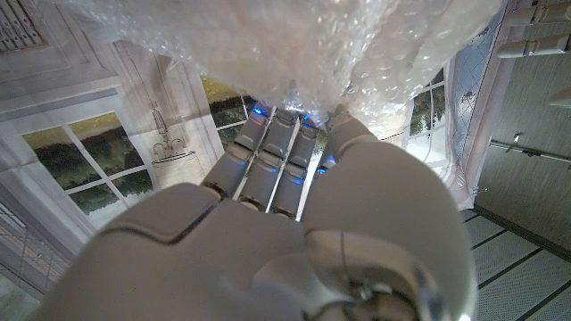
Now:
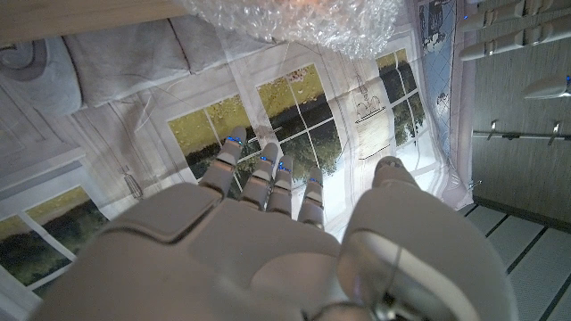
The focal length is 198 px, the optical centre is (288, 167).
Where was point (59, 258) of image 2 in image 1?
[92, 172]
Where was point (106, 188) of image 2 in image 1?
[136, 119]
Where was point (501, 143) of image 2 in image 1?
[520, 157]
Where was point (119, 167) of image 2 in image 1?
[149, 102]
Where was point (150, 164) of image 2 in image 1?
[177, 104]
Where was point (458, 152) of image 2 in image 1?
[470, 155]
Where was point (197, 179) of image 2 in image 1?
[217, 128]
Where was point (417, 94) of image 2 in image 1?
[442, 87]
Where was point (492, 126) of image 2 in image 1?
[515, 138]
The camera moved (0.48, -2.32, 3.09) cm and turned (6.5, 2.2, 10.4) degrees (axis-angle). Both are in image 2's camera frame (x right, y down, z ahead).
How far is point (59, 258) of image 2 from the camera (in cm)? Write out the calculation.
Match in image 1: (92, 172)
Lens distortion: small, but non-square pixels can throw off triangulation
Depth ≈ 37.7 cm
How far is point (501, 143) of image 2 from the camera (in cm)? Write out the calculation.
Match in image 1: (520, 157)
Lens distortion: small
Corrected for the turn = (520, 157) rotated by (-6.5, -2.2, -10.4) degrees = (497, 140)
Shift in x = 497 − 501 = -4 px, too small to triangulate
Depth ≈ 137.4 cm
